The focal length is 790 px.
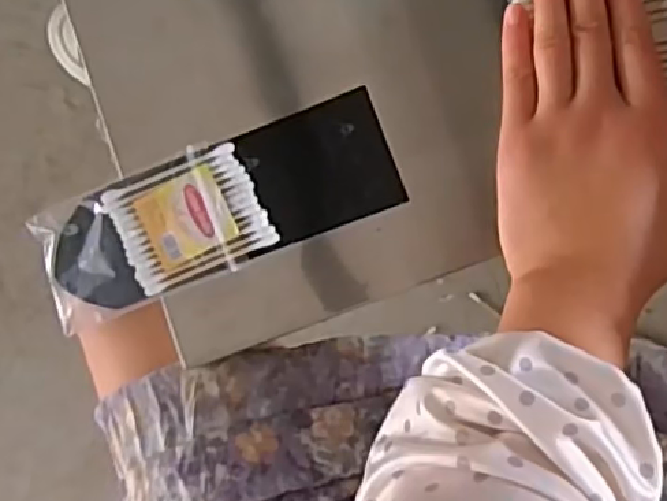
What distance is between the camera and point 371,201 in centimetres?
38.3

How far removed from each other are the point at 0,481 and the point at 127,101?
0.724 meters

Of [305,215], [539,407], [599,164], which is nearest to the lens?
[539,407]

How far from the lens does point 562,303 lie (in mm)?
314

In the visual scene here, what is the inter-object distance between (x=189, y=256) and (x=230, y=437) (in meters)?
0.092

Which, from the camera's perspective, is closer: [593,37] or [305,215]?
[593,37]

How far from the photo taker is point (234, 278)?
39.7 centimetres

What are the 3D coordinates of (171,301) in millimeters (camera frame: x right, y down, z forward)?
(-79, 24, 406)

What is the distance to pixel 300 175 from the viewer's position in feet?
1.287

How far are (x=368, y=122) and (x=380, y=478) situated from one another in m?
0.175

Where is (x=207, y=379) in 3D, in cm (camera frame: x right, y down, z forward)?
(-6.4, 6.6, 42.3)

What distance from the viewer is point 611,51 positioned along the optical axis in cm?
34.2

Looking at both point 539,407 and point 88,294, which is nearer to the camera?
point 539,407

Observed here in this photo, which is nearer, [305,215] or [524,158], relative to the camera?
[524,158]

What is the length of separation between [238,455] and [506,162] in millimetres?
193

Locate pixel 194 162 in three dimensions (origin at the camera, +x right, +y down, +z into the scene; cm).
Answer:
(-6.8, -4.5, 39.8)

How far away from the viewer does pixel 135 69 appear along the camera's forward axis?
412 millimetres

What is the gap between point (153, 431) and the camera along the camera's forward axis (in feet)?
1.380

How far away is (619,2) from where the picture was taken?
34.3 centimetres

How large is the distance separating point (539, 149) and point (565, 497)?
0.518 ft

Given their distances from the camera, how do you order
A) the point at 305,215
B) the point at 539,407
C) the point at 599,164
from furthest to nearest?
the point at 305,215
the point at 599,164
the point at 539,407

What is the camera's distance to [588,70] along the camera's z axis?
34.0cm
